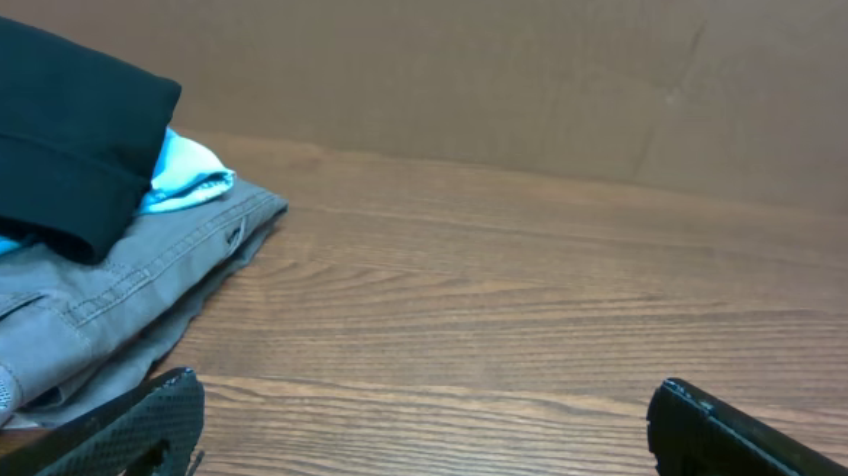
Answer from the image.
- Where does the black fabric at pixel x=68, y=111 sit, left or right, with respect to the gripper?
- Left
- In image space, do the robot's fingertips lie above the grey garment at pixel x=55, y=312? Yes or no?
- No
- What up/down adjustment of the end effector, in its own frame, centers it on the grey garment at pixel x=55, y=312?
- Down: 5.6 centimeters
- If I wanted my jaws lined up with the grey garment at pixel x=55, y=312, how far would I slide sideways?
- Left: 17.1 centimeters
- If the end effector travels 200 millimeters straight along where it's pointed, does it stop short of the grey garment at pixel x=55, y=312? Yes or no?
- No
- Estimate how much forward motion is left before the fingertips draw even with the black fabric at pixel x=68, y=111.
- 21.4 centimeters
